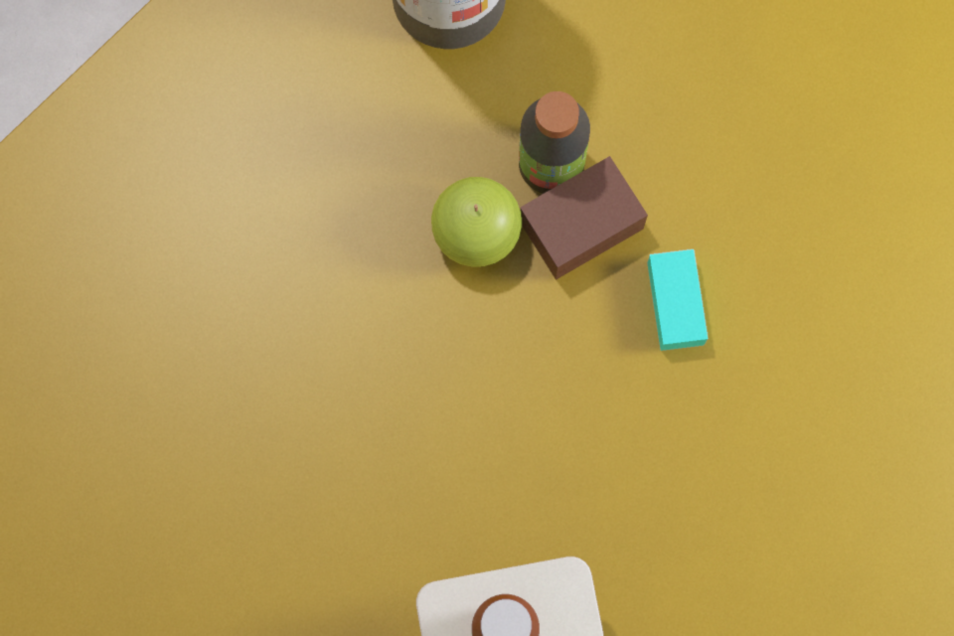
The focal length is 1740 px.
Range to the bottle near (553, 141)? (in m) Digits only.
1.22
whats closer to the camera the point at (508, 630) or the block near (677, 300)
point at (508, 630)
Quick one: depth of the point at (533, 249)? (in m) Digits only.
1.30
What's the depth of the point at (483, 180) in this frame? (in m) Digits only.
1.26
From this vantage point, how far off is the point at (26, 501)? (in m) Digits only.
1.26
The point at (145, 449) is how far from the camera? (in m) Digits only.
1.27
